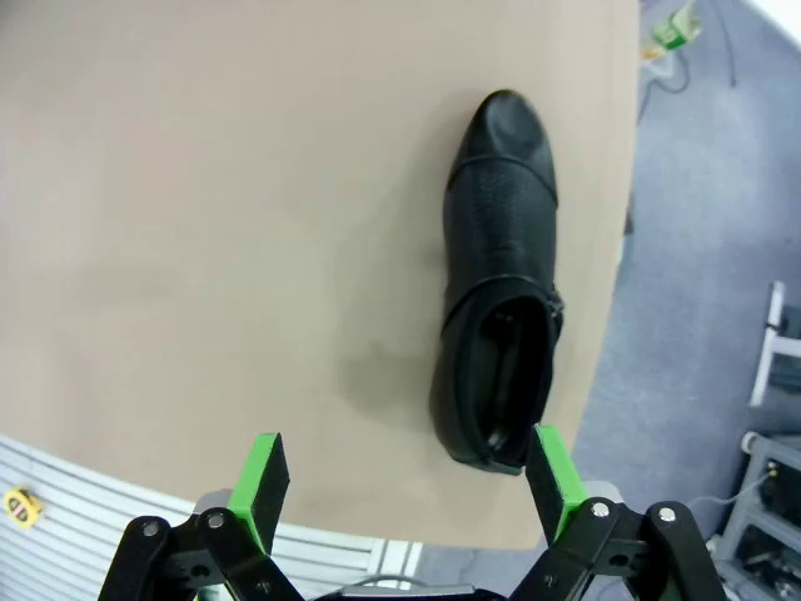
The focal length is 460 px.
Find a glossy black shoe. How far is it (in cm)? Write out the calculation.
Position in the image: (502, 328)
Endpoints: (448, 277), (553, 284)
Size in the image = √((553 − 448)² + (284 − 277)²) = 105 px
Physical size ≈ 6.8 cm
Distance from the camera = focal length × physical size ÷ size in the image = 460 × 6.8 ÷ 105 = 29.8 cm
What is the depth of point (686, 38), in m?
0.965
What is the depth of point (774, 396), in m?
1.470
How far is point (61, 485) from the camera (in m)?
0.446
